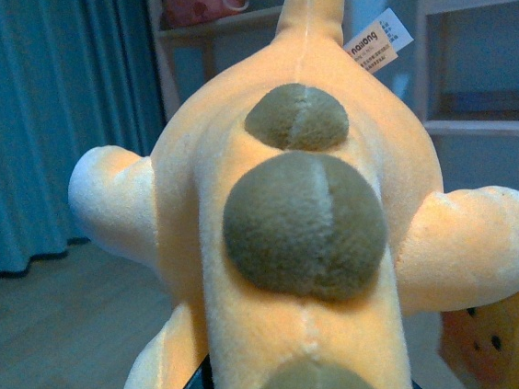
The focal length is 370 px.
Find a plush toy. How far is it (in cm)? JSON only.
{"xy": [290, 213], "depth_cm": 5.4}
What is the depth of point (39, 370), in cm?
89.0
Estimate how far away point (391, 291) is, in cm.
6.1
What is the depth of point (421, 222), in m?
0.113
